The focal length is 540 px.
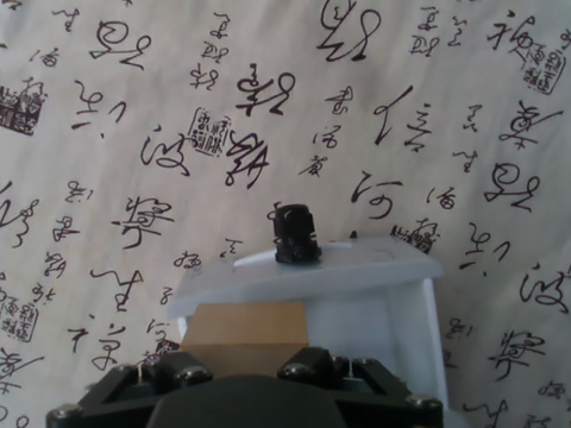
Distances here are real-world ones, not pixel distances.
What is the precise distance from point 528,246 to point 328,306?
0.158 meters

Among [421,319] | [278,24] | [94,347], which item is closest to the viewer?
[421,319]

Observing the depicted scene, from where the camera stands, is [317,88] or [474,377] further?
[474,377]

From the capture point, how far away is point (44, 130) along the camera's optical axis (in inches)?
15.09

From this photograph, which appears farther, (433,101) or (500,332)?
(500,332)

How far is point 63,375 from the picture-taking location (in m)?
0.411

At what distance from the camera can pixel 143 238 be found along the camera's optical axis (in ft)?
1.313

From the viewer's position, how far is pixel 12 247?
0.394 metres

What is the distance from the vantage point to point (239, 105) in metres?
0.391

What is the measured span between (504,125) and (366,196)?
11.4 cm

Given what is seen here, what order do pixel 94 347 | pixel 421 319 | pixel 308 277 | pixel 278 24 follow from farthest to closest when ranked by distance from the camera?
pixel 94 347, pixel 278 24, pixel 421 319, pixel 308 277

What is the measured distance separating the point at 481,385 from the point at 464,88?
0.231 m

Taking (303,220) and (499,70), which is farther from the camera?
(499,70)

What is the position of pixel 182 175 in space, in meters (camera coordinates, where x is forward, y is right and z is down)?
(0.395, -0.076, -0.029)

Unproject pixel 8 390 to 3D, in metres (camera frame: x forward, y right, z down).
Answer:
(0.409, -0.215, 0.137)

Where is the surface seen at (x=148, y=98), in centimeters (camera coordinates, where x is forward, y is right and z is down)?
(38.5, -10.0, -8.4)

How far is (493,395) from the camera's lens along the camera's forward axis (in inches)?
17.29

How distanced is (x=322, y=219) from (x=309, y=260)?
8.3 centimetres

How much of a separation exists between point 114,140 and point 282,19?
0.491 feet

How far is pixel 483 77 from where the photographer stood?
1.318 feet

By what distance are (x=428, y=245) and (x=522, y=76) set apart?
14.0 cm

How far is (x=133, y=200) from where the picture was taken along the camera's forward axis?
39.6 centimetres

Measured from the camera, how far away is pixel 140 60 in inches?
14.94
